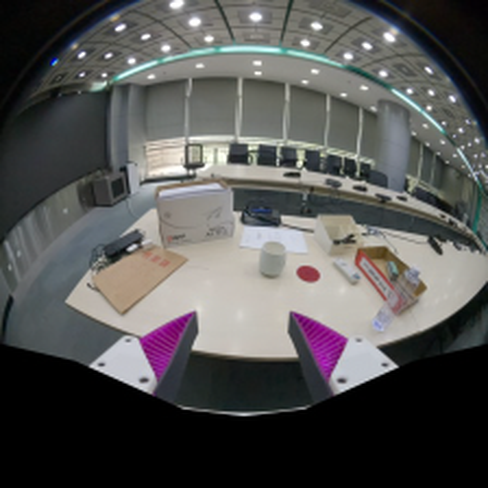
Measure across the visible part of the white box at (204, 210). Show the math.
True size: about 29.5 cm
Edge pixels: (159, 217), (231, 207)
Apparent size = sqrt((231 - 159)^2 + (217 - 207)^2) = 73 px
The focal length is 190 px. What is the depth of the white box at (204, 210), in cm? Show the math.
Distance = focal length * true size / apparent size = 190 * 29.5 / 73 = 76.8 cm
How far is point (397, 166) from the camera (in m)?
3.209
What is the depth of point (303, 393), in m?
0.852
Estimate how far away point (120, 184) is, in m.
3.249
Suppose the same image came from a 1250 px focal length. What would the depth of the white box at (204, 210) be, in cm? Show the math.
Distance = focal length * true size / apparent size = 1250 * 29.5 / 73 = 505.1 cm
